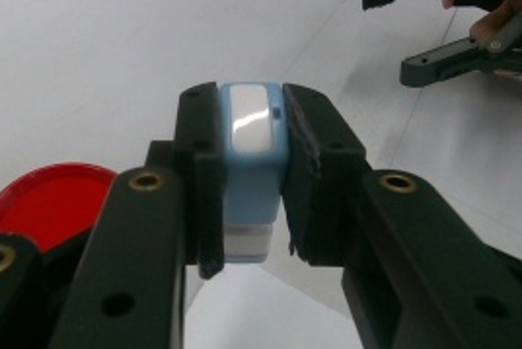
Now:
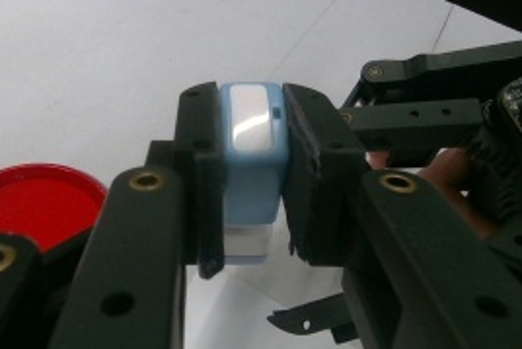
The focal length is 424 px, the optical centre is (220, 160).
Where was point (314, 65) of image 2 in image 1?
[323, 65]
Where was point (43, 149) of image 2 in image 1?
[73, 150]
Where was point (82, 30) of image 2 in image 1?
[103, 38]
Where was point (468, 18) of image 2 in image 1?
[473, 15]
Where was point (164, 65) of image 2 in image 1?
[181, 69]
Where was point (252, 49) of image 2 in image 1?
[263, 52]
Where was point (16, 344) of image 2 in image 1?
on the gripper
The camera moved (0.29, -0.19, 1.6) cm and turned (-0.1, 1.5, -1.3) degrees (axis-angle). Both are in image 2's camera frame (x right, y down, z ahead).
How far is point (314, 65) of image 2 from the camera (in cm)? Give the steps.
Match in image 1: (323, 65)
Lens distortion: small
Corrected for the turn = (323, 65) rotated by (0.1, -1.5, 1.3) degrees = (313, 67)
Parallax in y = 67 - 65 = 2 px, too small to triangulate
Estimated depth ≈ 30.6 cm
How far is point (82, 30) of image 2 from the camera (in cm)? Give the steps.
Match in image 1: (103, 38)
Lens distortion: small
Corrected for the turn = (103, 38) rotated by (0.1, -1.5, 1.3) degrees = (94, 34)
Parallax in x = 94 - 82 = 12 px
Pixels from centre = 94 - 220 = -126 px
Depth = (focal length * move right - pixels from centre * move ahead) / parallax = (424 * 0.29 - (-126) * 1.6) / 12 = (122.96 - (-201.6)) / 12 = 324.56 / 12 = 27.0 cm
